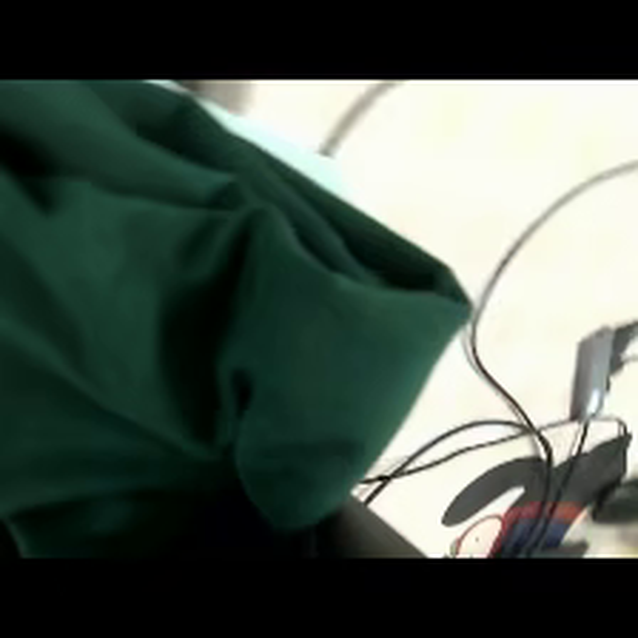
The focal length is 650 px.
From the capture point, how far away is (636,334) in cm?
58.8

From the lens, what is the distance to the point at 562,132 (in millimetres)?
435

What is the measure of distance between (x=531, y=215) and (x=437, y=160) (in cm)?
10.4

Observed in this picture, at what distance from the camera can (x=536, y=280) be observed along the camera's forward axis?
49.2 centimetres

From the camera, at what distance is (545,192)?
453 mm

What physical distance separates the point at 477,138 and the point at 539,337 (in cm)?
19.6

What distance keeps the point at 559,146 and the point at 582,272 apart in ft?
0.386

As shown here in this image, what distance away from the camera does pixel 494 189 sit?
1.401ft

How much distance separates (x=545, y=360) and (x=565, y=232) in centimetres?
11.5

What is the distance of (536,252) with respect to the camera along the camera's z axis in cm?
47.7

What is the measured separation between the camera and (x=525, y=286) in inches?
19.25

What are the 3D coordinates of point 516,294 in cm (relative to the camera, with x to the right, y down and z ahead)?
(17.9, -4.5, 48.9)

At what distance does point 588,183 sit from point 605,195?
2.5 centimetres

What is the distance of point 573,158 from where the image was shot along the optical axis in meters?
0.451

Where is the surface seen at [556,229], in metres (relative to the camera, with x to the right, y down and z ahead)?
(0.204, -0.091, 0.477)

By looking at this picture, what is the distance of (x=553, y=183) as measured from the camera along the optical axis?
0.453m

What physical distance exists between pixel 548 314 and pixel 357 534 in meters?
0.432

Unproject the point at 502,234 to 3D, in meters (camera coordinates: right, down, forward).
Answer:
(0.156, -0.083, 0.451)
